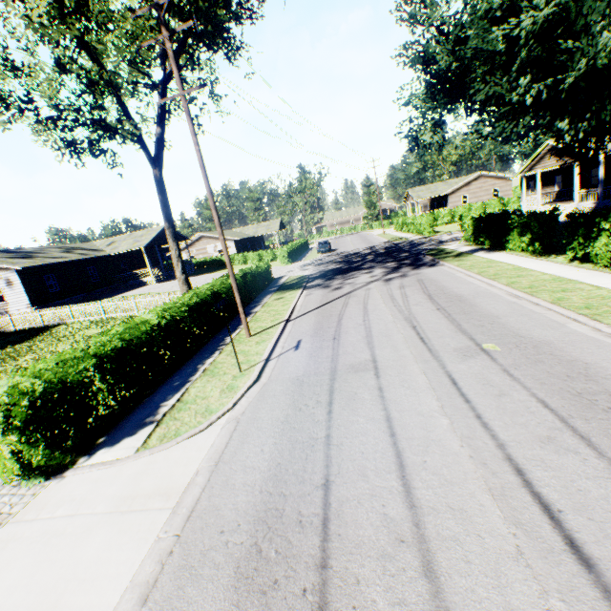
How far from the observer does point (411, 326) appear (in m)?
10.2

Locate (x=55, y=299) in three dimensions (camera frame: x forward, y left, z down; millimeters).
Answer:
(28297, 23124, -575)

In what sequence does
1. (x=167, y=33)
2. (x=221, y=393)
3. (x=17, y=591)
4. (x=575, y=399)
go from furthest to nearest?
(x=167, y=33) → (x=221, y=393) → (x=575, y=399) → (x=17, y=591)

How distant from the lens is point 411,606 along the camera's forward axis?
3.07 meters

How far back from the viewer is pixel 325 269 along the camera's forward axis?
88.4 ft

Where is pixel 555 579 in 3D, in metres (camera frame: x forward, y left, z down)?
(3.04, -2.48, 2.73)

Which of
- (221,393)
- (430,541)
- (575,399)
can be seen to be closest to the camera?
(430,541)

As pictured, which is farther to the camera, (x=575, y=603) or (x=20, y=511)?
(x=20, y=511)

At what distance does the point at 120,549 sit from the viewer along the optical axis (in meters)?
4.37

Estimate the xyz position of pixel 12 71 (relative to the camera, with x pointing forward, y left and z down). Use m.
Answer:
(11.93, 11.43, -9.15)

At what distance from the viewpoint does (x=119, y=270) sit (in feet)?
121

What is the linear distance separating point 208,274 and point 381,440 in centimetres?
3590

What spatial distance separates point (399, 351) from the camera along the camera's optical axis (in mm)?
8578

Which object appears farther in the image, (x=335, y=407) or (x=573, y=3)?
(x=573, y=3)

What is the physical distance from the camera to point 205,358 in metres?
11.2

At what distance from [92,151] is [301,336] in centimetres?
1429

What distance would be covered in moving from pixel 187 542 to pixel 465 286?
515 inches

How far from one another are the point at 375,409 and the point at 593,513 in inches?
132

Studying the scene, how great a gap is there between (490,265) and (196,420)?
49.9 ft

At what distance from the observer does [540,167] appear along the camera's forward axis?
29.1 meters

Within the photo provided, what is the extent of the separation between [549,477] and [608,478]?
0.64 m

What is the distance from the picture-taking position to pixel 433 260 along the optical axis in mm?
20375

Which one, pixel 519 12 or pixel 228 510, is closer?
pixel 228 510
